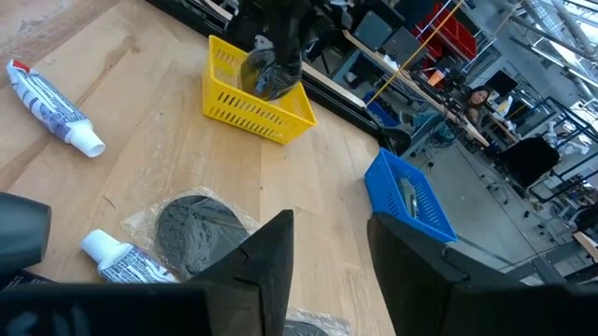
If the blue bin seen at (x=389, y=200) were nudged toward the picture's centre line, which way would it travel, left or right? Answer: left
If someone looks at a mirrored copy of this photo, which side, right or left, should they search for the blue bin seen at (x=389, y=200)? Answer: left
